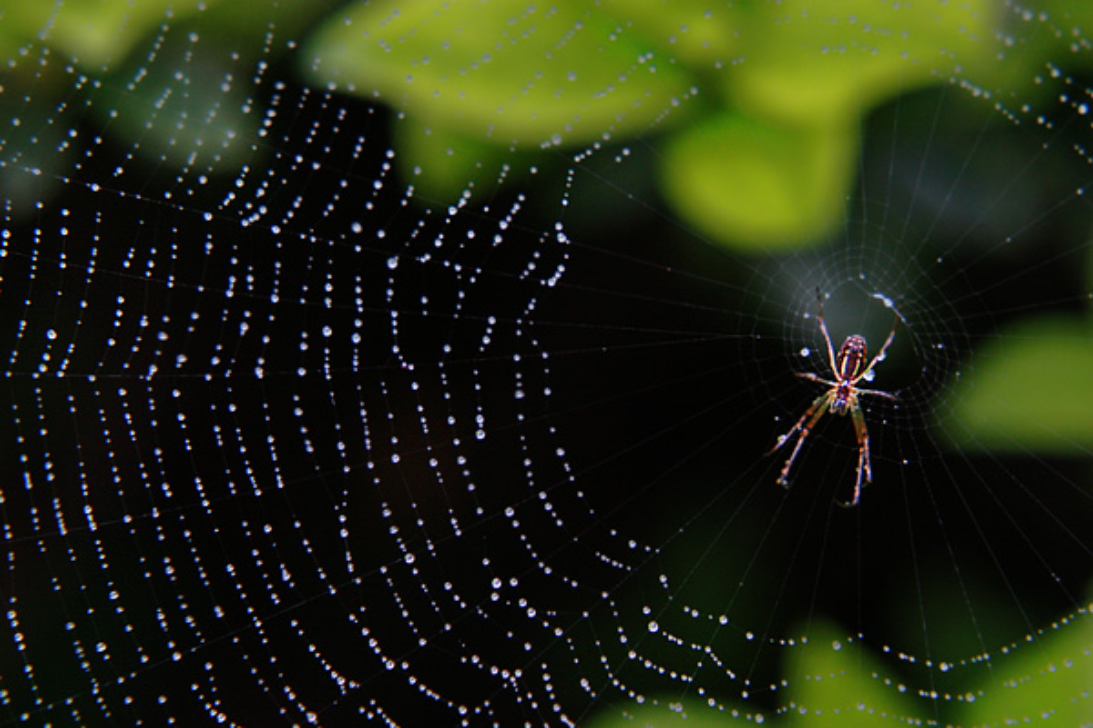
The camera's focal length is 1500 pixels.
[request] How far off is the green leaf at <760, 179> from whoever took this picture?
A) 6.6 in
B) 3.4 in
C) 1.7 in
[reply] A
